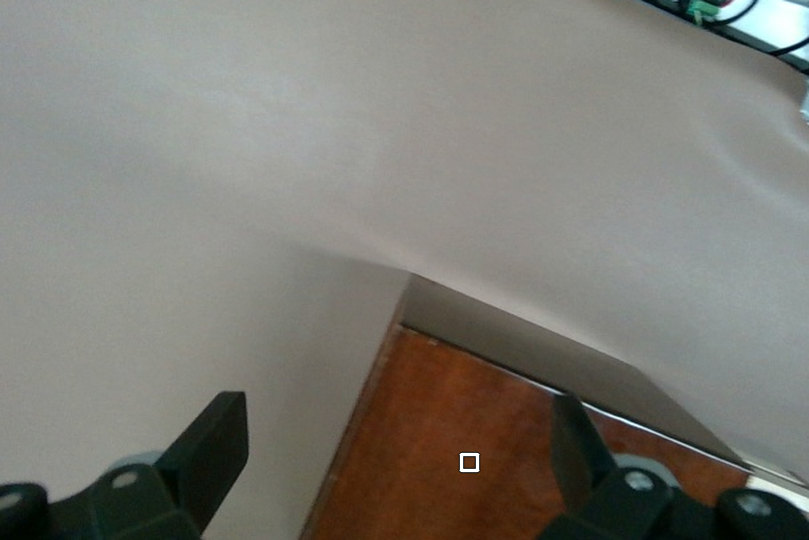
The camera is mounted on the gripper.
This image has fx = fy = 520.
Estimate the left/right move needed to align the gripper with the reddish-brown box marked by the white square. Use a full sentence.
The left/right gap between the gripper fingers and the reddish-brown box marked by the white square measures 3.5cm right.

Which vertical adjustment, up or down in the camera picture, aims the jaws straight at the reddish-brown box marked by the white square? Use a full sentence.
Going by the hand-eye camera, the hand must shift toward the reddish-brown box marked by the white square down.

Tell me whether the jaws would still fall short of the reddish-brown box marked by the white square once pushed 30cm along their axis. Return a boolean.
false

